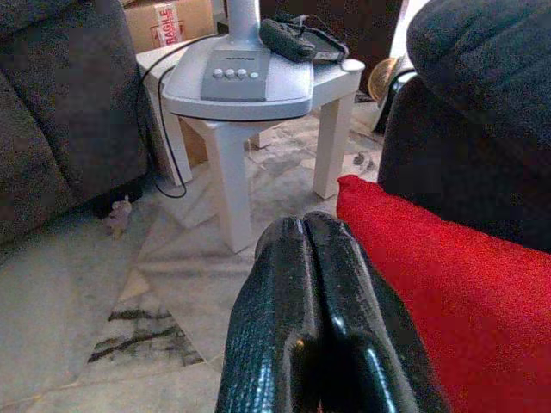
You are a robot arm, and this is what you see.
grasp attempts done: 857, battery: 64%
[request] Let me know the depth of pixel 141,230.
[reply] Pixel 141,230 sits about 80.8 cm away.
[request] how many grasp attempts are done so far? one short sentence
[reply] 857 grasp attempts are done so far.
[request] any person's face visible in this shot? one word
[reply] No
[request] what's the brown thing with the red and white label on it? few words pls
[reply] a cardboard box
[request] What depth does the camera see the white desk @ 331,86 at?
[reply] The camera is 62.4 cm from the white desk @ 331,86.
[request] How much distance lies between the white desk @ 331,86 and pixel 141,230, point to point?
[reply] 52.9 cm
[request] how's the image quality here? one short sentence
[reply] The image is grainy and noisy, with dark areas on the sofas.
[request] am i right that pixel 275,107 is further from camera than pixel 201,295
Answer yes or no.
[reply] no
